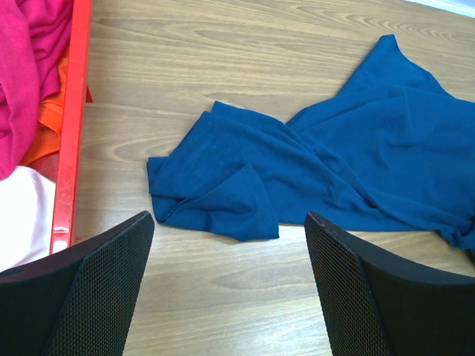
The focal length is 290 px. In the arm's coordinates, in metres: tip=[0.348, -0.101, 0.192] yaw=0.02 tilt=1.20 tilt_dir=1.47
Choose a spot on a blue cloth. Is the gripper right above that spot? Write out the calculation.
Blue cloth: at (376, 157)
Spot straight below the gripper: (185, 247)
Offset right in the image: about 0.252 m
Offset up in the image: about 0.126 m
Image right, in the arm's axes = (cos(yaw), sin(yaw)) = (cos(0.02), sin(0.02)) = (1.000, 0.020)
Image up, in the arm's axes = (-sin(yaw), cos(yaw)) = (-0.020, 1.000)
Move = offset right * image right + offset up * image up = 0.252 * (1.000, 0.020) + 0.126 * (-0.020, 1.000) = (0.249, 0.131) m
New position = tip + move = (0.348, -0.101) + (0.249, 0.131) = (0.597, 0.030) m
Length of the move = sqrt(0.249^2 + 0.131^2) = 0.281 m
Lined up (within 0.02 m)? 0.281 >= 0.02, so no
